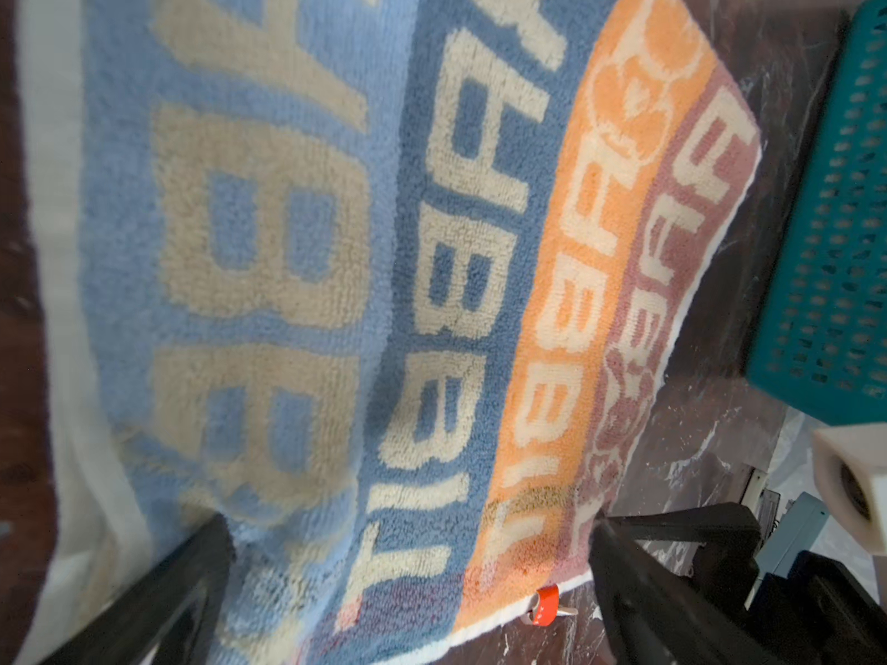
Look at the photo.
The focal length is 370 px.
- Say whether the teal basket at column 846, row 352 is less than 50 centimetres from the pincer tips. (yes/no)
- yes
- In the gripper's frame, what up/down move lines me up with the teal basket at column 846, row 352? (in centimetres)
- 4.2 centimetres down
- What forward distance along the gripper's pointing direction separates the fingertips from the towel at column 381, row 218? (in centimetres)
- 3.8 centimetres
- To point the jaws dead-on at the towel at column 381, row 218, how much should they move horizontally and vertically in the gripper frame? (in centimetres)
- 0.5 centimetres left; 6.9 centimetres up
